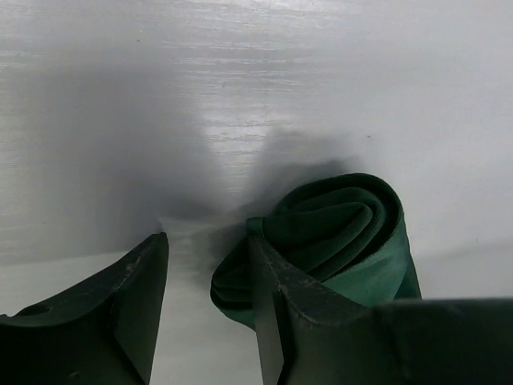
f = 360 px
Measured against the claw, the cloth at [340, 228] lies right.
